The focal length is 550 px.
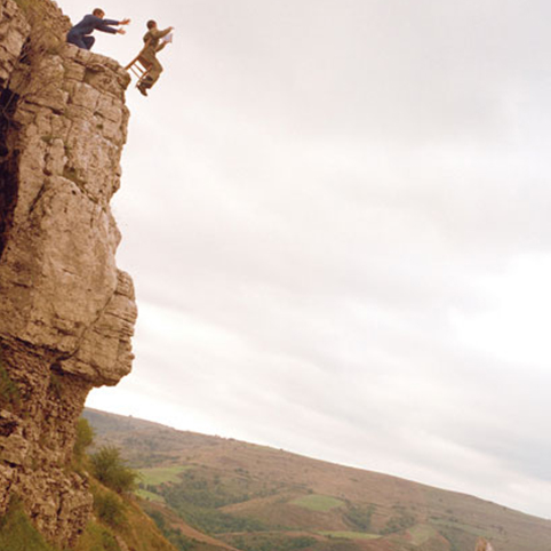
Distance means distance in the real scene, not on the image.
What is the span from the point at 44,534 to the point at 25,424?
2.94m

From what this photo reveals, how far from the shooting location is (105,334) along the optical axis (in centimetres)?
1952

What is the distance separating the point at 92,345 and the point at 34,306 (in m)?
3.72

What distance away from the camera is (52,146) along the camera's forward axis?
16.9 metres

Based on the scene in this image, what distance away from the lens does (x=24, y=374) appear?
15.8 meters

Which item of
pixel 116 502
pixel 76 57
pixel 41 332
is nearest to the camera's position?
pixel 41 332

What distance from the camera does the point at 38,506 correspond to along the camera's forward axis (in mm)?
14800

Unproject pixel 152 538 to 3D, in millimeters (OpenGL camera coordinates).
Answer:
(-8449, -18043, -37623)

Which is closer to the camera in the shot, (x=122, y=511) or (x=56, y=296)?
(x=56, y=296)

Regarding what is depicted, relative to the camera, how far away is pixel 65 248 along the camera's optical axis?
53.8ft

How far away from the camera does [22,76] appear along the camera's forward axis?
17.6 m

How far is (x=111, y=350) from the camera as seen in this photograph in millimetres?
19481

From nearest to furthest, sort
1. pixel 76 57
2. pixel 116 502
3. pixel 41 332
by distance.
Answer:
pixel 41 332
pixel 76 57
pixel 116 502

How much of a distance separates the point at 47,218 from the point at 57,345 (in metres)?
3.82

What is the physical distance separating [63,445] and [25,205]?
8022 millimetres

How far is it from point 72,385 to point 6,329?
14.1 ft

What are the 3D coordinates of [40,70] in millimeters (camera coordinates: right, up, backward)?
(-7761, 6781, -17616)

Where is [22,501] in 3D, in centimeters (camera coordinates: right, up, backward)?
(-663, -590, -1417)

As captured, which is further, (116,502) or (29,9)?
(116,502)

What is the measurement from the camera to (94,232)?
56.7 feet

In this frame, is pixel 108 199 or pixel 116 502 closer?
pixel 108 199

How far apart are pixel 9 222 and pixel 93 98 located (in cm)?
560

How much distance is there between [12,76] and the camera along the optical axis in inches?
686
